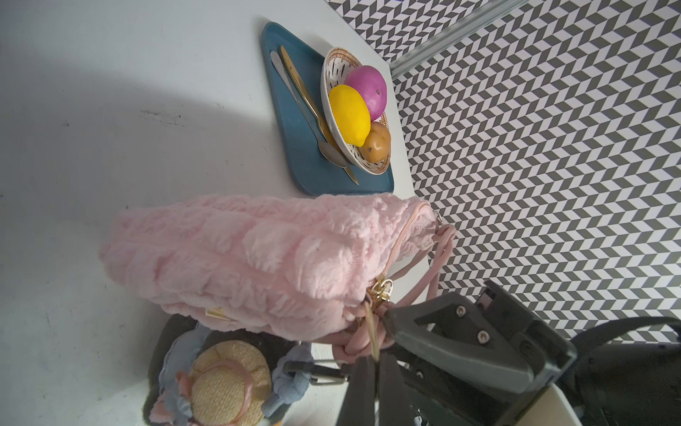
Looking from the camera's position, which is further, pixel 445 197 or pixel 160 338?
pixel 445 197

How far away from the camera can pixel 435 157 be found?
70.4cm

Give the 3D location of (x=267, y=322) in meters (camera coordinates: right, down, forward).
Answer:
(-0.042, 0.044, 0.113)

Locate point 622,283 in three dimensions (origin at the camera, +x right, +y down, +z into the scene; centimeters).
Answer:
(59.8, 12.2, 53.3)

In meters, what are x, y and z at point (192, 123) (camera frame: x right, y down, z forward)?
(-0.159, -0.092, 0.230)

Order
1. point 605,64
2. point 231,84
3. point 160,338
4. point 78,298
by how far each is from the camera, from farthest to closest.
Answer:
point 605,64 → point 231,84 → point 160,338 → point 78,298

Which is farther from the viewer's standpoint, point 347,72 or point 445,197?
point 445,197

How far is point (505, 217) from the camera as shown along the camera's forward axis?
25.03 inches

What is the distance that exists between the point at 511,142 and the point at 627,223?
0.29m

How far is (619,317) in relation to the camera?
21.28 inches

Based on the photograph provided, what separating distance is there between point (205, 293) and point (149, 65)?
0.716 ft

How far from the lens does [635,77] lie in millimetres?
483

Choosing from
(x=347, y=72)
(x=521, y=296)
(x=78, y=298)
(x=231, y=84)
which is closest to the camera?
(x=78, y=298)

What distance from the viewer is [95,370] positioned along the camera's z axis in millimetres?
155

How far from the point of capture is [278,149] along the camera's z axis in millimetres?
318

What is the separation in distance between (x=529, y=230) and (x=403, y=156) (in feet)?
1.25

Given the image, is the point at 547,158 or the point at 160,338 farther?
the point at 547,158

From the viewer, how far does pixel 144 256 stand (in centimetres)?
11.2

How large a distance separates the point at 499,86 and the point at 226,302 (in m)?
0.75

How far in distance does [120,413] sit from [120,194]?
14.3 centimetres

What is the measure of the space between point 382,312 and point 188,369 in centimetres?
13.5

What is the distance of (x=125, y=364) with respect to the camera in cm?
16.6

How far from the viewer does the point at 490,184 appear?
64.4 centimetres
